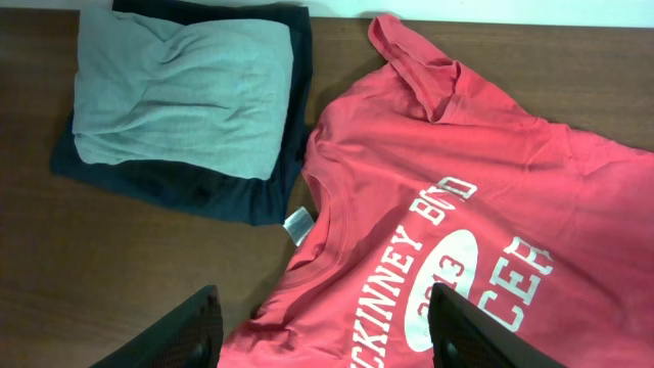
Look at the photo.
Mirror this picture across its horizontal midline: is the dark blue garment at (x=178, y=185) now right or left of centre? left
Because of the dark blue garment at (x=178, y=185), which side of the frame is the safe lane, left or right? right
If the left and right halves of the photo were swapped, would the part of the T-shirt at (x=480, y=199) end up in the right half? no
